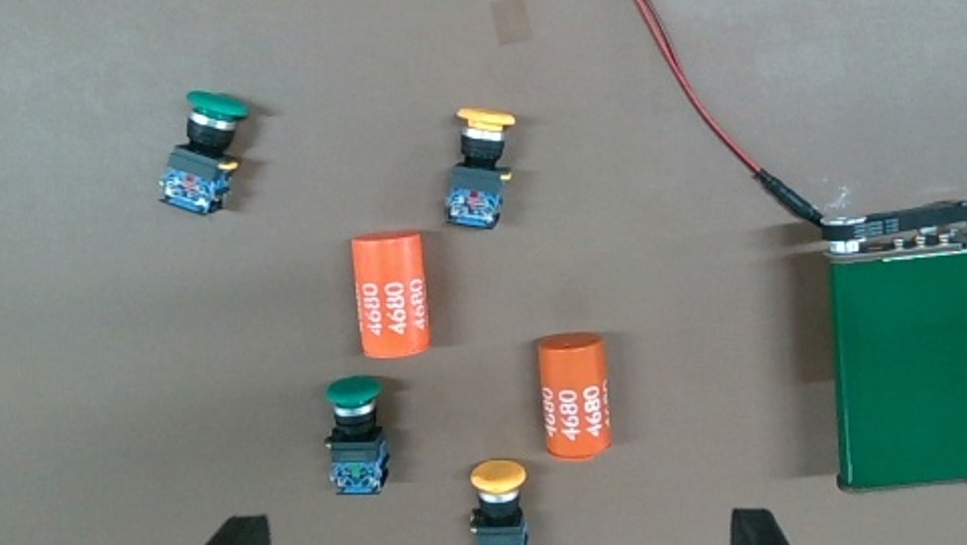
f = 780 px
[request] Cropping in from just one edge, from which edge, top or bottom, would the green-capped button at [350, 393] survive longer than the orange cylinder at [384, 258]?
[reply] Top.
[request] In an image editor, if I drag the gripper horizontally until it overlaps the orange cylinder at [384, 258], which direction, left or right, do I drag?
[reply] Left.
